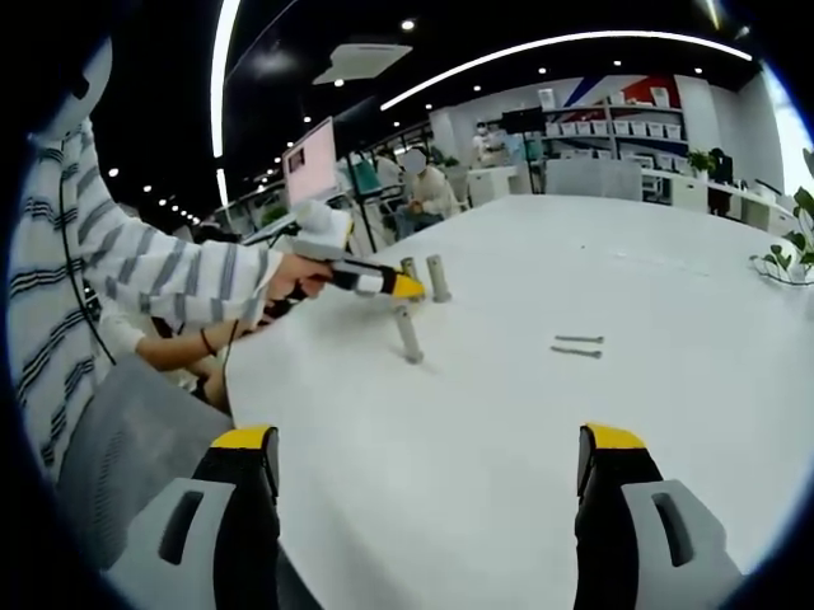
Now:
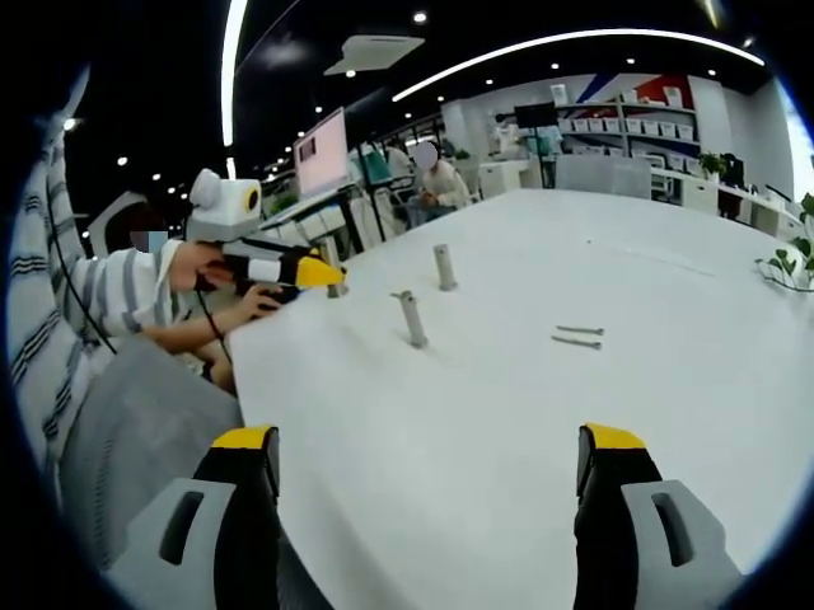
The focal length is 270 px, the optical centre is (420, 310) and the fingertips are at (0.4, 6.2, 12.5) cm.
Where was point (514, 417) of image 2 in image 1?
[514, 430]
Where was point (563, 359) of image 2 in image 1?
[561, 369]
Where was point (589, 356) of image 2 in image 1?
[588, 365]
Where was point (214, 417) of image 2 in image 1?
[207, 433]
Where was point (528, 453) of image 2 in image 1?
[529, 463]
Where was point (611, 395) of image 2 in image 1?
[612, 404]
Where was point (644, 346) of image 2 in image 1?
[643, 352]
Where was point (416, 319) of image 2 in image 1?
[411, 334]
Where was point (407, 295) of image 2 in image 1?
[402, 310]
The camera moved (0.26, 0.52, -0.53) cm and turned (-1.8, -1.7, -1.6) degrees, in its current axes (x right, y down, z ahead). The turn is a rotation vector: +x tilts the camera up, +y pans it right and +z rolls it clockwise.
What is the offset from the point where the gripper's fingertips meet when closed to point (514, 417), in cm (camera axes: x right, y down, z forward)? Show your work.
In image 1: (514, 430)
Lens distortion: too large to triangulate
Depth ~ 18.7 cm
Right of the camera ~ 7.2 cm
Down from the camera ~ 8.2 cm
From the fingertips = (right, down, depth) - fingertips = (7.2, 8.2, 18.7) - (0.4, 6.2, 12.5) = (6.8, 2.0, 6.2) cm
Is that point where the fingertips would close? no
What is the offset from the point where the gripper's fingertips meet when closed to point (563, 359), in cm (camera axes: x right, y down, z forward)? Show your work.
In image 1: (561, 369)
Lens distortion: too large to triangulate
Depth ~ 22.1 cm
Right of the camera ~ 13.1 cm
Down from the camera ~ 4.5 cm
From the fingertips = (right, down, depth) - fingertips = (13.1, 4.5, 22.1) - (0.4, 6.2, 12.5) = (12.7, -1.7, 9.6) cm
Is that point where the fingertips would close? no
